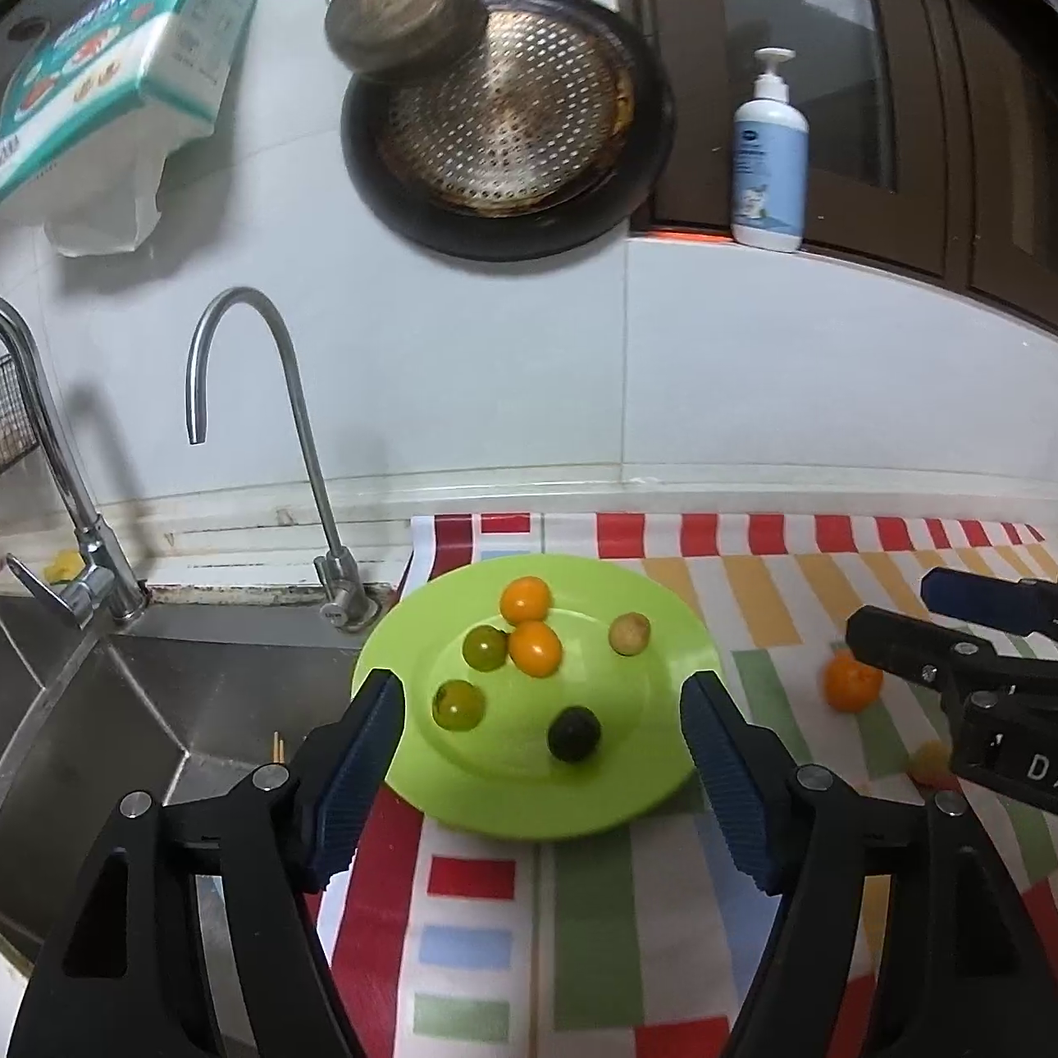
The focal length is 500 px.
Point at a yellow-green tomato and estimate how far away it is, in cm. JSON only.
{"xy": [458, 704], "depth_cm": 25.7}
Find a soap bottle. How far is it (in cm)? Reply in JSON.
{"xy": [768, 193], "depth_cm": 28.6}
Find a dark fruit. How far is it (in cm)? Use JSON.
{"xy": [577, 730], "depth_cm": 24.0}
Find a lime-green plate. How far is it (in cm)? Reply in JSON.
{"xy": [490, 778], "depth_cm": 23.8}
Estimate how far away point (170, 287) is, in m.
0.301
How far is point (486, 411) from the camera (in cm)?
38.6
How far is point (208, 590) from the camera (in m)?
0.397
